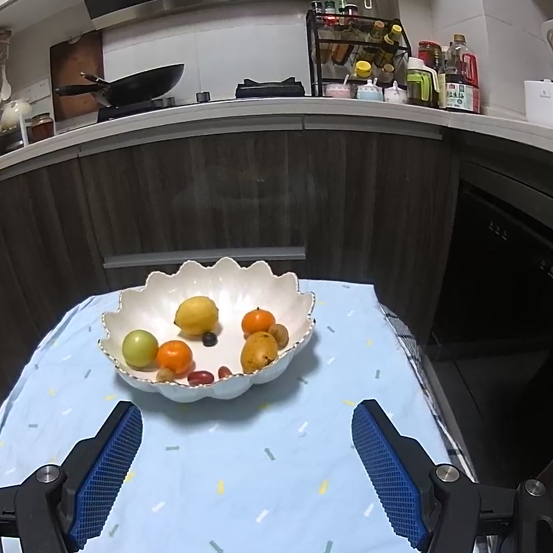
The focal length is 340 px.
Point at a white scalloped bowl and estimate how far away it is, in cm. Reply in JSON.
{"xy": [236, 288], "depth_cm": 53.5}
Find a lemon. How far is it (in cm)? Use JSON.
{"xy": [197, 313], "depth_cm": 45.5}
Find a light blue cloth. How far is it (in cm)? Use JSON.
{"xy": [248, 530], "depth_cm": 24.9}
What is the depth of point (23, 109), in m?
1.015
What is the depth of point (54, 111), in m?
1.101
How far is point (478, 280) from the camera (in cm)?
64.4
